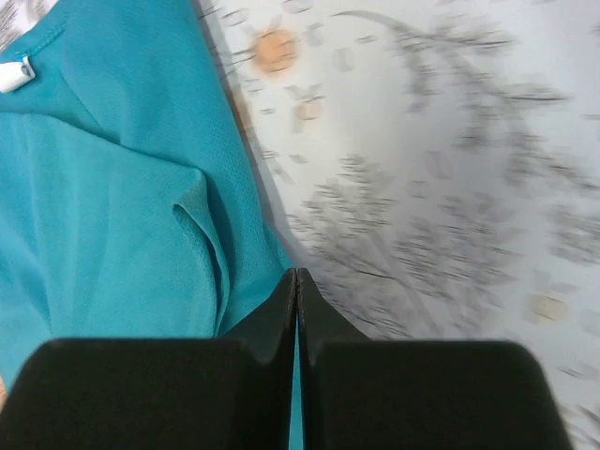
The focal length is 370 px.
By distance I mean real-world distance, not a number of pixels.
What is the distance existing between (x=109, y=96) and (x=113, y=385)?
0.587 feet

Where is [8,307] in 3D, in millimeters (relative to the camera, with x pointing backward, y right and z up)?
(-218, -175, -47)

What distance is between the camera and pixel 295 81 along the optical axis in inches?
6.03

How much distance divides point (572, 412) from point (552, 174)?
0.283ft

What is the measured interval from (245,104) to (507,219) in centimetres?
11.6

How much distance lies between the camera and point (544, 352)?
0.436 feet

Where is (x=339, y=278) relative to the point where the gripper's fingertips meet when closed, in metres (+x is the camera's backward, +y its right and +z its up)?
(-0.008, 0.018, -0.002)

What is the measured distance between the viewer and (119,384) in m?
0.031

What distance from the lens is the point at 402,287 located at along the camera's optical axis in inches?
5.82

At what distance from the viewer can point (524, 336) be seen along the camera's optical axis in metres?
0.134

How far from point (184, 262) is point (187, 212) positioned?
2.7 cm

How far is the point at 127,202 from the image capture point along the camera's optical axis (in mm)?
174

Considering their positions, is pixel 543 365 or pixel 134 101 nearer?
pixel 543 365

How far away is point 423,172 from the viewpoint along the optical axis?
0.459ft

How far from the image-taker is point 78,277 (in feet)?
0.624

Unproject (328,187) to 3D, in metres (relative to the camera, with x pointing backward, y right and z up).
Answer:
(-0.154, 0.012, 0.017)

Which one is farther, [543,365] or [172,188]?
[172,188]

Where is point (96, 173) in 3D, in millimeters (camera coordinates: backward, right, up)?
(-179, -100, 27)

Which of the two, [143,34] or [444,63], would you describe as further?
[143,34]

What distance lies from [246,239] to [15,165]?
0.148 meters

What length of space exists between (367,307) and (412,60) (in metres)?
0.098

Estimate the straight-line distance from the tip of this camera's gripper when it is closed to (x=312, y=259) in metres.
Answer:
0.014

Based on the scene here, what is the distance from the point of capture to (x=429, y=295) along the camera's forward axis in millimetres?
145

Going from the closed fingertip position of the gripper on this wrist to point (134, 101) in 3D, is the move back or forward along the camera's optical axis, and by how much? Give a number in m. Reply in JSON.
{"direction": "forward", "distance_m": 0.019}

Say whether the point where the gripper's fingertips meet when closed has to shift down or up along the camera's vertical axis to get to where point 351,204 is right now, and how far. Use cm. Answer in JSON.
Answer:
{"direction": "up", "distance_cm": 2.9}
